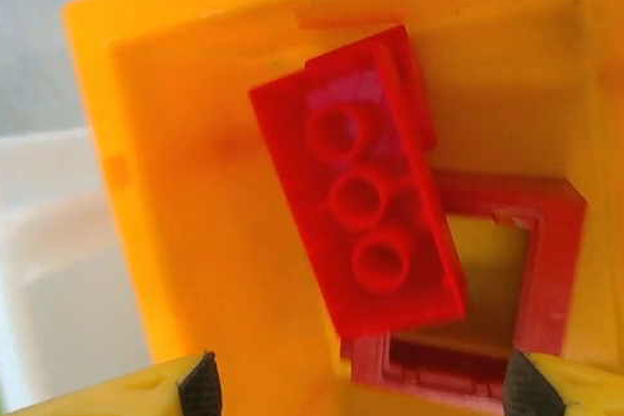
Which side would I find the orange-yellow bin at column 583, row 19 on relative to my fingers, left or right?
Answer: right
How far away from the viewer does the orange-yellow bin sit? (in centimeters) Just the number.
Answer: 14.0
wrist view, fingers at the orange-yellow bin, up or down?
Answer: up
